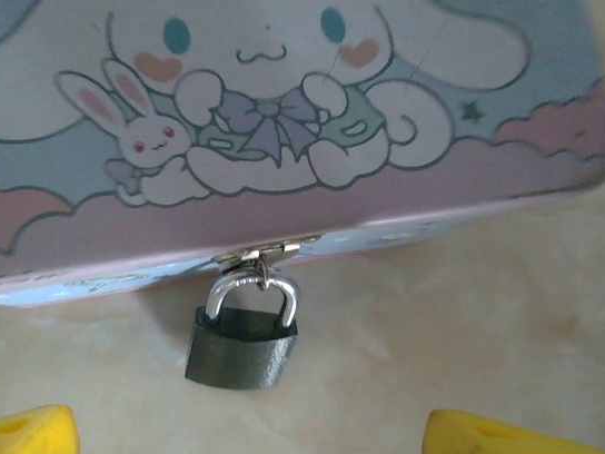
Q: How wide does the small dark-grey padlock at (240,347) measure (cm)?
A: 3.1 cm
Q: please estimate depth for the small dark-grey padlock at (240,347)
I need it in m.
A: 0.132 m
